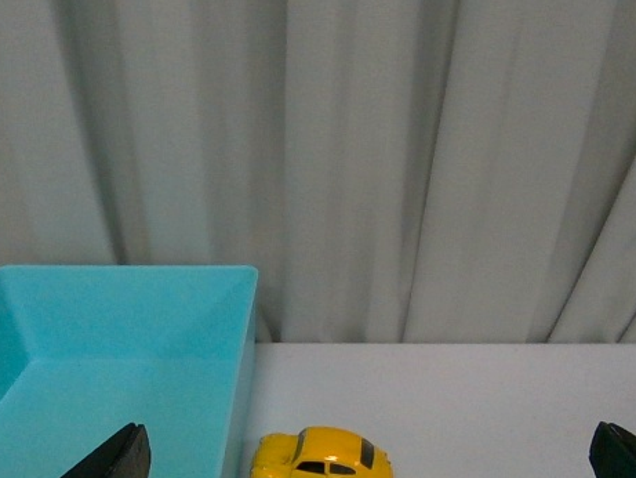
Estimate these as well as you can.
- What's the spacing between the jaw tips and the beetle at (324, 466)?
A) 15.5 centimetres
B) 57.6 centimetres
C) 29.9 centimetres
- C
